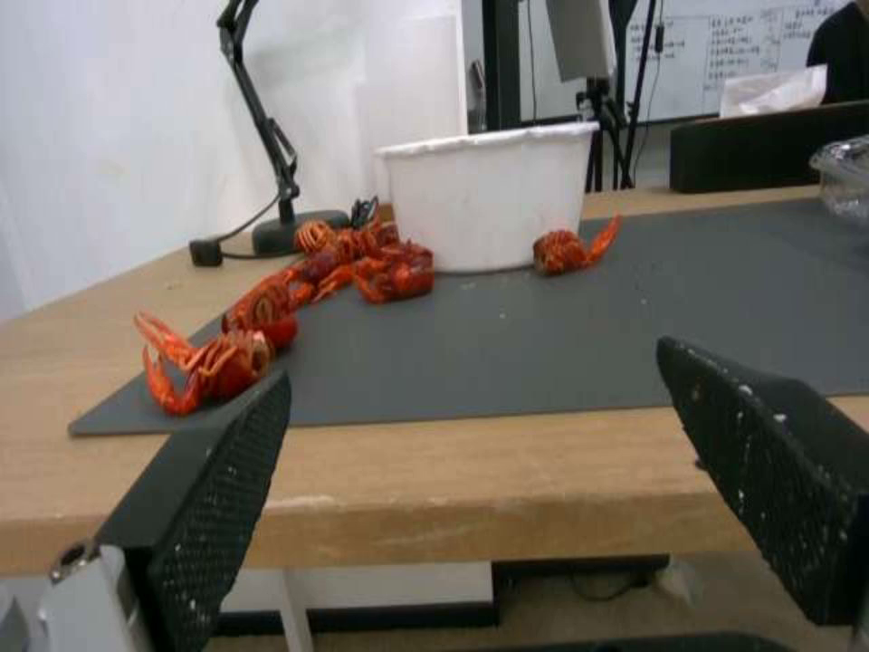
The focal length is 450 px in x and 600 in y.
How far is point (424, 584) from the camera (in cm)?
105.3
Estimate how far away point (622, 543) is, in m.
0.166
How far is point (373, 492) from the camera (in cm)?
17.7
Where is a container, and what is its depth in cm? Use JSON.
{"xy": [475, 197], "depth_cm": 38.0}
